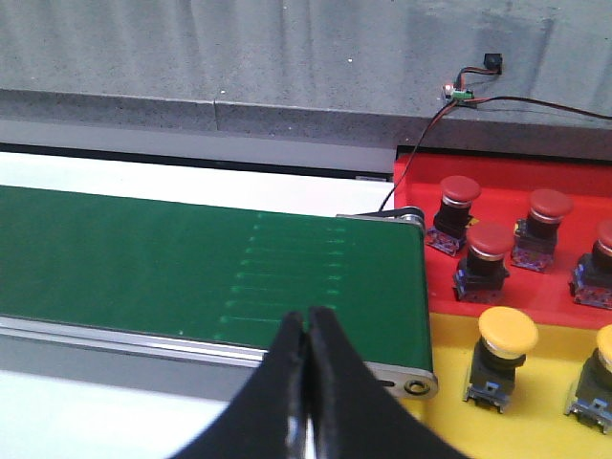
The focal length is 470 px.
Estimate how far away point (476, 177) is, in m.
0.571
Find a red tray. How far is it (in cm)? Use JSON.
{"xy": [507, 179], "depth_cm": 56.6}
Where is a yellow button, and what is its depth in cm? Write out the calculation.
Location: (509, 330)
Opposite edges: (492, 307), (525, 353)
Size in the image = √((525 - 492)² + (353 - 307)²) = 57 px
Actual size ≈ 3.6 cm
Distance = focal length × actual size / size in the image = 470 × 3.6 / 57 = 29.7 cm
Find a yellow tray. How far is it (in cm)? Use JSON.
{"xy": [534, 429], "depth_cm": 33.9}
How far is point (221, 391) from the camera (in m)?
0.362
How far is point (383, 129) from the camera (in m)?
0.544
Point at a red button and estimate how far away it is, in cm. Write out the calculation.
Location: (460, 188)
Opposite edges: (442, 189), (480, 189)
Size in the image = 480 - 442 = 38 px
Actual size ≈ 3.5 cm
Distance = focal length × actual size / size in the image = 470 × 3.5 / 38 = 43.3 cm
